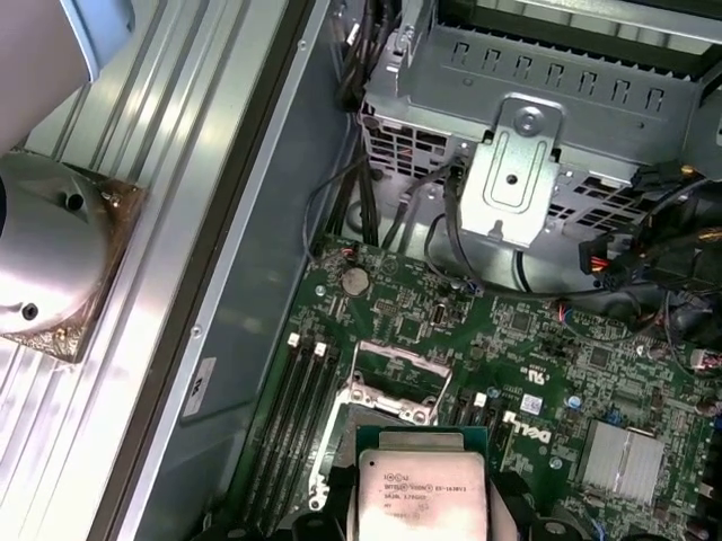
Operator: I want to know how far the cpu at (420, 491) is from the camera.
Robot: 0.126m.
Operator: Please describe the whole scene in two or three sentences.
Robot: An open metal computer chassis contains a green Dell circuit board with memory slots, a silver heatsink and a metal socket frame, while a gripper at the bottom holds a processor. Above the board are a grey metal cage and bundles of dark cables. To the left of the chassis, a rounded metallic base is mounted on a ridged silver surface, with part of a grey and light blue object above it.
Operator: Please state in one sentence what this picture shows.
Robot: The picture shows a processor held in a gripper above a green Dell motherboard inside an open computer chassis.
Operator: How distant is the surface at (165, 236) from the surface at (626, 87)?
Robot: 0.270m.
